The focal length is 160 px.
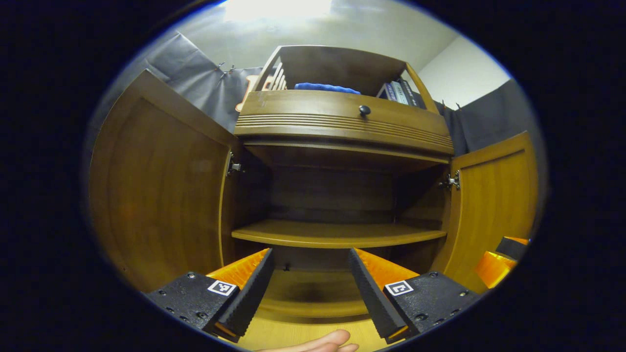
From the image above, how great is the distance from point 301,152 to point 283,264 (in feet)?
1.77

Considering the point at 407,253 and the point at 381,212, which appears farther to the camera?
the point at 381,212

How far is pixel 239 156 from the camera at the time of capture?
0.30 metres

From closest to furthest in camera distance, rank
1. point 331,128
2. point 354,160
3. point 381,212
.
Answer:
point 331,128 < point 354,160 < point 381,212

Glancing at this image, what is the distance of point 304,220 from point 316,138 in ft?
1.37

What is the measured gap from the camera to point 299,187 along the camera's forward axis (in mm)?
607

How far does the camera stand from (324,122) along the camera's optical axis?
287 millimetres

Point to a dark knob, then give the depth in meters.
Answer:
(364, 110), 0.279 meters

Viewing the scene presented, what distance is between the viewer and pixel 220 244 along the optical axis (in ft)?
0.75

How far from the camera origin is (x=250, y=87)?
27.19 inches

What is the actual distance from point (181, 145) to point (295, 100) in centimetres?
25.2

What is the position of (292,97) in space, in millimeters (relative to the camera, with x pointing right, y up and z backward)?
(-45, 208, -306)

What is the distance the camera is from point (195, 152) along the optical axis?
17.8cm

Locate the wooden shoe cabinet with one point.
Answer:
(342,122)

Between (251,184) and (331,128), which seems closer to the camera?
(331,128)

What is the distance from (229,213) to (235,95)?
0.78 meters

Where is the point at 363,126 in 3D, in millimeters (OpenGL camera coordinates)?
(101, 119, -287)

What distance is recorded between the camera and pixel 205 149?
0.20m

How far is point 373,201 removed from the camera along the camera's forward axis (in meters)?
0.60

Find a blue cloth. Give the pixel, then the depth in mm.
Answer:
(325, 88), 336 mm

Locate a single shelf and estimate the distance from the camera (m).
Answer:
(338, 234), 0.359 m
